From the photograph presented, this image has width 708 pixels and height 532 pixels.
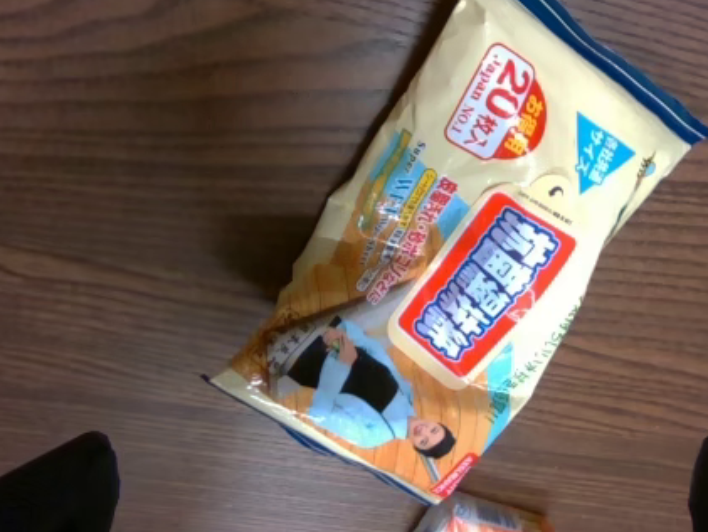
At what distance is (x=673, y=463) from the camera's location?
31.0 cm

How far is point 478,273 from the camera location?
0.227 metres

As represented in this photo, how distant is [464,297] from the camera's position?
0.235 metres

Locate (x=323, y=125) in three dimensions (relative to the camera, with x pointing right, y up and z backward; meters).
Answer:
(-0.013, 0.061, -0.239)

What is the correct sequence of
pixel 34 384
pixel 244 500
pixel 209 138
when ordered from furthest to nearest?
pixel 244 500 > pixel 34 384 > pixel 209 138

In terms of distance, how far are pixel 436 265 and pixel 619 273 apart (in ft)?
0.340

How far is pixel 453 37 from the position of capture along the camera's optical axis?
196 mm

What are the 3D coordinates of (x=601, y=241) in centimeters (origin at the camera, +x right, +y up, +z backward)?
(10.3, 1.0, -21.9)

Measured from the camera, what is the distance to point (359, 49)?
0.229 m

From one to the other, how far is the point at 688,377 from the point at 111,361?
1.003 feet

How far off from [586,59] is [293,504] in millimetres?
269

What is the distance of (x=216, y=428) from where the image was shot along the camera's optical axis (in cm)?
29.1

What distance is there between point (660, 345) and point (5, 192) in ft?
1.068

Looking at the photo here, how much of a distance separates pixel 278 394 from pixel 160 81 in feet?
0.449

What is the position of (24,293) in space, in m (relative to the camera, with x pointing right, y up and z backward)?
(-0.151, -0.013, -0.263)

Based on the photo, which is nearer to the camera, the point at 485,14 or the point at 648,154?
the point at 485,14

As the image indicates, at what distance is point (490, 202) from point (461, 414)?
0.096 metres

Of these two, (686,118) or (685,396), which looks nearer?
(686,118)

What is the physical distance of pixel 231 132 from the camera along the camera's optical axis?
0.787 ft

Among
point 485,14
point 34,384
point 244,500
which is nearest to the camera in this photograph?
point 485,14

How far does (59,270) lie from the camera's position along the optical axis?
259 mm

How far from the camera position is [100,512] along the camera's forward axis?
0.308 ft

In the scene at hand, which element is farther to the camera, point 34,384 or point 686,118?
point 34,384
